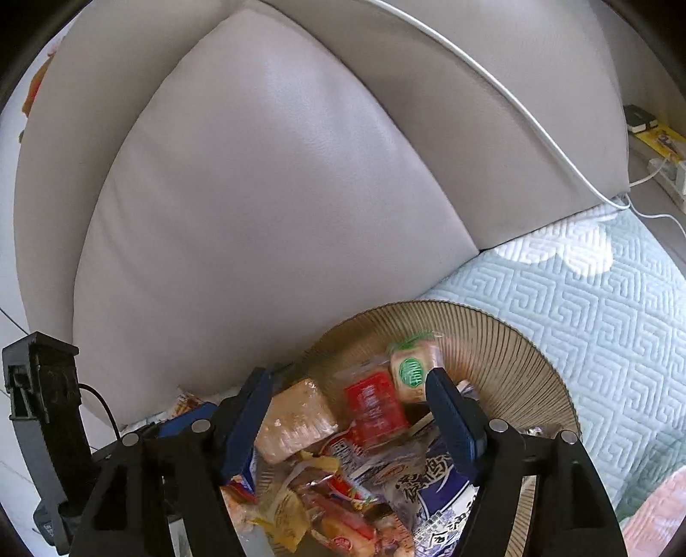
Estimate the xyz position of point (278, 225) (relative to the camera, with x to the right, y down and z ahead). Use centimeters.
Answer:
(-5.6, -6.5, 22.5)

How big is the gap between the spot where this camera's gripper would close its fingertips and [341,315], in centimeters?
17.1

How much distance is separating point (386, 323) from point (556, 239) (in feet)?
0.688

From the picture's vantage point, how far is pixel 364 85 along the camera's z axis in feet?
0.542

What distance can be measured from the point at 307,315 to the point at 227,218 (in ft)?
0.447

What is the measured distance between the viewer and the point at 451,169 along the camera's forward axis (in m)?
0.207

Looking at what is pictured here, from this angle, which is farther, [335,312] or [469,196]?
[335,312]

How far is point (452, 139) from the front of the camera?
0.614 ft

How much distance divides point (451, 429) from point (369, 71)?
0.778ft

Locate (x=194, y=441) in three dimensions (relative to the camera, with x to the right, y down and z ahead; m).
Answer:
(-0.043, 0.042, 0.061)

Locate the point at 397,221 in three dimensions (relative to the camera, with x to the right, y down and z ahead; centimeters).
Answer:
(5.0, -7.0, 23.2)

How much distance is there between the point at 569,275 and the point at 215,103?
34.7 centimetres

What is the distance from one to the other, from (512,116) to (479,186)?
8.0cm

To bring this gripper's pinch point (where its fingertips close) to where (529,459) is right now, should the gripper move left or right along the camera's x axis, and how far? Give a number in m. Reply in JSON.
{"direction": "right", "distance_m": 0.054}

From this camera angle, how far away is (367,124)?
0.184 m

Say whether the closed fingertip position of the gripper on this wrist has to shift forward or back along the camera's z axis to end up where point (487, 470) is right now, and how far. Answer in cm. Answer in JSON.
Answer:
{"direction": "back", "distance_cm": 7.5}

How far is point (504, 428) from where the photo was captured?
6.6 cm

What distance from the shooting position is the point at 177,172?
7.10 inches

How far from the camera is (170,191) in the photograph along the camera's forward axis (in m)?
0.190

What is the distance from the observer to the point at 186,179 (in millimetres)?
186

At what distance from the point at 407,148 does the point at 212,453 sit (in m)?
0.240

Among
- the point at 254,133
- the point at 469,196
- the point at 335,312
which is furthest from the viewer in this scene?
the point at 335,312

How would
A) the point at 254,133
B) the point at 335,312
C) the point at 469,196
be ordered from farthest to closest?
1. the point at 335,312
2. the point at 469,196
3. the point at 254,133

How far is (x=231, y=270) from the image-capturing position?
250 mm

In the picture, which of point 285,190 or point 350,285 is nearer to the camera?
point 285,190

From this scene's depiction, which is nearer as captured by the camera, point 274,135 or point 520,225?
point 274,135

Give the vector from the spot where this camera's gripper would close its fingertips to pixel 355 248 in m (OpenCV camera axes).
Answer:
(0.011, -0.083, 0.117)
